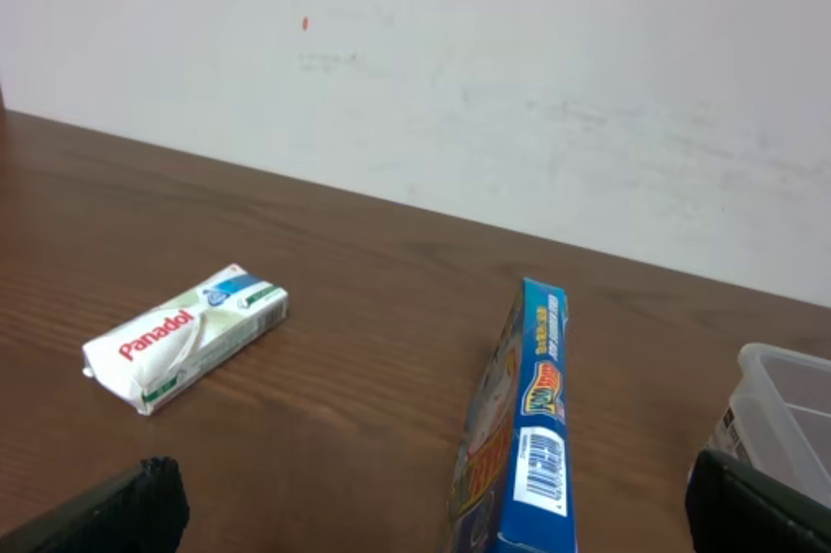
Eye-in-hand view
> Which vertical adjustment, up or down in the camera picture, aims the jaws straight at the box at pixel (509, 530)?
Down
> Let me know the depth of the box at pixel (509, 530). [m]
0.158 meters
> what's the side-to-side gap from the fingers to the box at pixel (509, 530)
[m]
Right by 0.026 meters
